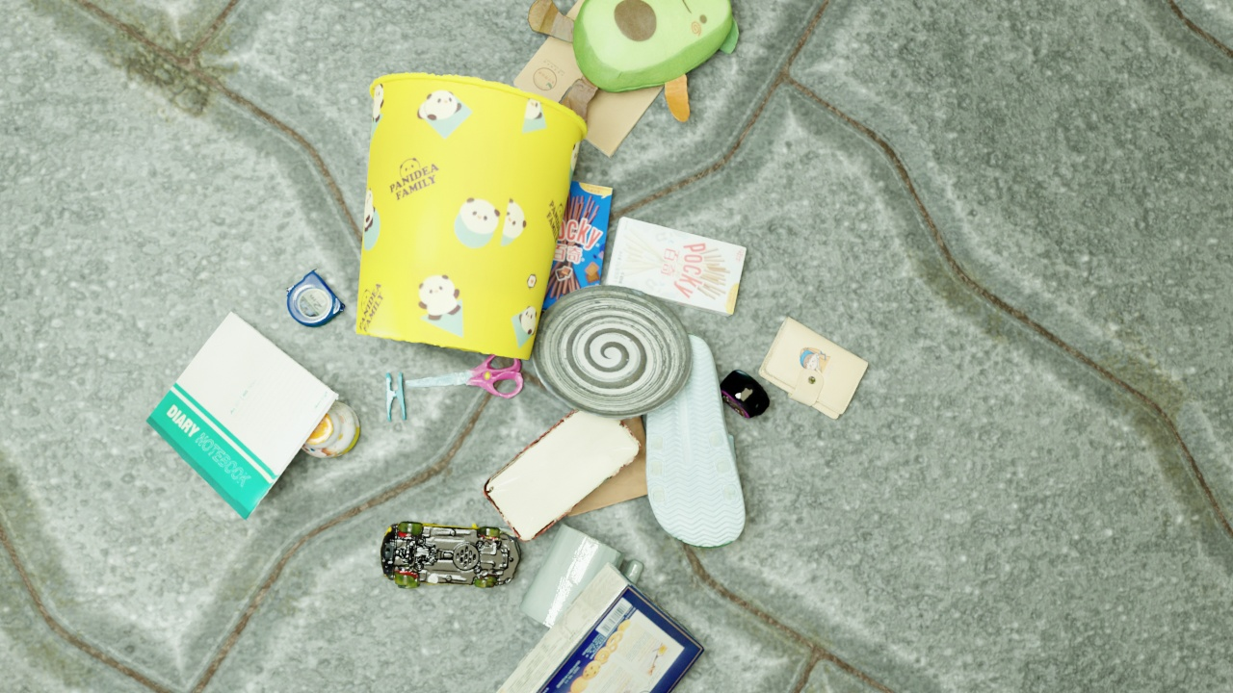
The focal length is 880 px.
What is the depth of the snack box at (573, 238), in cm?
103.7
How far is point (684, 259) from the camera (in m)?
1.04
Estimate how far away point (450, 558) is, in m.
0.96
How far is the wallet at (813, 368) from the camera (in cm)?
107.0
